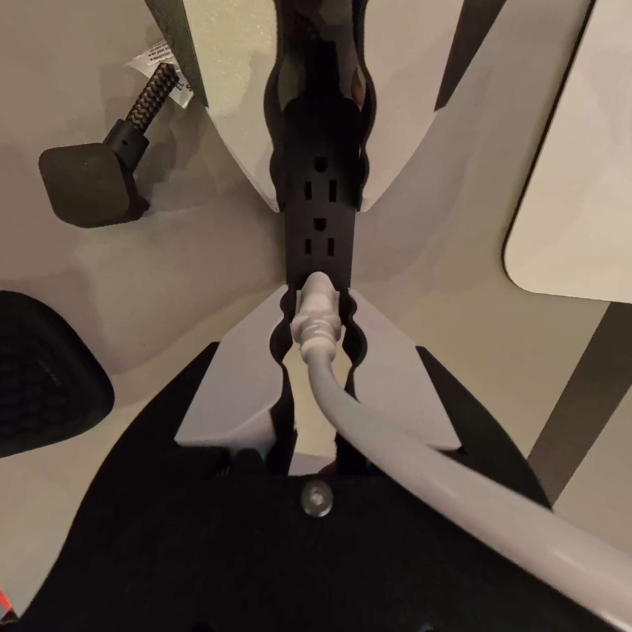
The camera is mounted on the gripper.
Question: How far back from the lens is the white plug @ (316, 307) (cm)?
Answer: Its depth is about 12.5 centimeters.

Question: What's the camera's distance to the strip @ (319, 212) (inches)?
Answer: 5.6 inches.

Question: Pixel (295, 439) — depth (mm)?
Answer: Roughly 234 millimeters.

